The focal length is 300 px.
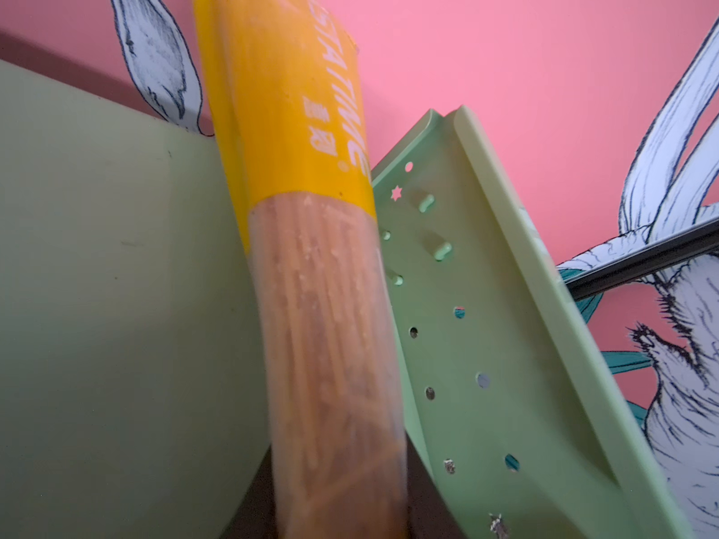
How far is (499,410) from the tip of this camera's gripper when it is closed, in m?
0.07

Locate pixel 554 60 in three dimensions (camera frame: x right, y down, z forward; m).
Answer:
(0.156, -0.158, 0.249)

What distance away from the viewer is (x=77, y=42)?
18.1cm

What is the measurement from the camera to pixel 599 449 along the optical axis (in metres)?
0.10

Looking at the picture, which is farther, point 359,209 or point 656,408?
point 656,408

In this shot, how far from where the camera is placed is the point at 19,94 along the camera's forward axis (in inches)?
4.10

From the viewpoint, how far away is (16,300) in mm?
83

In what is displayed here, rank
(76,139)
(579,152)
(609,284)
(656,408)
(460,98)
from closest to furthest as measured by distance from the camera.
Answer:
(76,139)
(460,98)
(579,152)
(656,408)
(609,284)

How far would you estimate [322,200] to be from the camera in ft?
0.26

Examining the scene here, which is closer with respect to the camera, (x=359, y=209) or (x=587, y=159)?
(x=359, y=209)

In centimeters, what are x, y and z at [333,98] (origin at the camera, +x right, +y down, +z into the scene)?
(-0.9, -5.3, 9.9)

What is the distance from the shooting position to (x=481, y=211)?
5.66 inches

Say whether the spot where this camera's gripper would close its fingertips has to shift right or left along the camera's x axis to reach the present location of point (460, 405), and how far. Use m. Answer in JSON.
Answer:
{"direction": "right", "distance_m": 0.052}

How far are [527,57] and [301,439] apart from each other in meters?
0.30

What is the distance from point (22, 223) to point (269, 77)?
0.09 metres

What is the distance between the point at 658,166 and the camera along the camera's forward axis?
377 mm

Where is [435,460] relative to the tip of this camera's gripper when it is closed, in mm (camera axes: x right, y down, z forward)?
(42, 36, 53)

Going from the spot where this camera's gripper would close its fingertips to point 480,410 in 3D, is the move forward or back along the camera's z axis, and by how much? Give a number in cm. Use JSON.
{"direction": "forward", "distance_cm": 4.2}

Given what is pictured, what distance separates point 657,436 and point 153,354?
0.70 metres

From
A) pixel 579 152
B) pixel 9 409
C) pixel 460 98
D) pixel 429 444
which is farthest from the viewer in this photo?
pixel 579 152

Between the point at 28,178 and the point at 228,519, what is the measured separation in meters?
0.12

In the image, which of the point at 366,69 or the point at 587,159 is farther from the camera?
the point at 587,159

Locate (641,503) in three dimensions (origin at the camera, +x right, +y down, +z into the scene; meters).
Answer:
(0.078, 0.061, 0.091)

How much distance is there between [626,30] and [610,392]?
0.28 meters

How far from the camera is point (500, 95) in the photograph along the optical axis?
0.879 ft

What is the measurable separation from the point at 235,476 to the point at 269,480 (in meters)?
0.04

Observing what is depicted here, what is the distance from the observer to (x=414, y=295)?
0.554ft
